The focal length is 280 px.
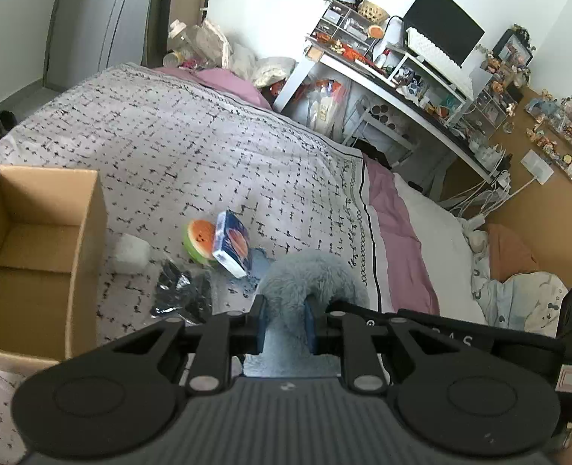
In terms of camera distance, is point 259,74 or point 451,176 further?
point 451,176

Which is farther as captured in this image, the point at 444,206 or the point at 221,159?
the point at 444,206

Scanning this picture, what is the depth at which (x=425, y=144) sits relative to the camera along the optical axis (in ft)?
4.02

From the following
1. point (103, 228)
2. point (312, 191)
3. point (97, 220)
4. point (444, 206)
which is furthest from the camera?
point (444, 206)

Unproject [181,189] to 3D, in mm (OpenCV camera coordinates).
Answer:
(-156, -64, 396)

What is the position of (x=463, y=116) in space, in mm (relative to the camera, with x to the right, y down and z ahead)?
(806, -528, 1005)

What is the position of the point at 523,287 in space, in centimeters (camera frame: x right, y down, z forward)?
(67.2, 15.5, 56.6)

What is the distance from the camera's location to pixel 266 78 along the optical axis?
831mm

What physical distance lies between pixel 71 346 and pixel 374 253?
499mm

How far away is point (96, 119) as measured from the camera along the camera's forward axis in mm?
417

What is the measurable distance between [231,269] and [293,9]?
1.09 m

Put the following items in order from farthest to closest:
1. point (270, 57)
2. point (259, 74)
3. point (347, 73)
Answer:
point (270, 57)
point (259, 74)
point (347, 73)

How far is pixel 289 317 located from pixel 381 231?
49.2 cm

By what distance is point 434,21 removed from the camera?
78.9 centimetres

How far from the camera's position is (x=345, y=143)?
3.976 feet

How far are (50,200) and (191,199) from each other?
0.672 ft

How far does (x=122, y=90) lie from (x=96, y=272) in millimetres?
470

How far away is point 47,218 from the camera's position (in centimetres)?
24.9

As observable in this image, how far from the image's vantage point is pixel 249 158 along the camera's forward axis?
52.8 centimetres

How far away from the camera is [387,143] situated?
1213 mm

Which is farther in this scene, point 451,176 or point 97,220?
point 451,176

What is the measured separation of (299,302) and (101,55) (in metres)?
1.55

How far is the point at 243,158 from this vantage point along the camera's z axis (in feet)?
1.71
